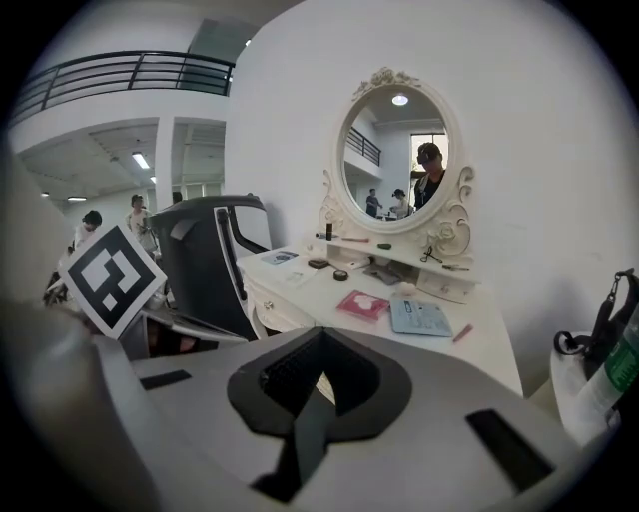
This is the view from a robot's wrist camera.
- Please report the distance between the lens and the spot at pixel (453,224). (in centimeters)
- Maybe 40.4 cm.
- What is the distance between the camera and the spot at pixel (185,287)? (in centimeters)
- Close to 62.6 cm.
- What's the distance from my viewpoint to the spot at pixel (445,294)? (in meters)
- About 0.369 m from the camera.
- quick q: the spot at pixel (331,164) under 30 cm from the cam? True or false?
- false
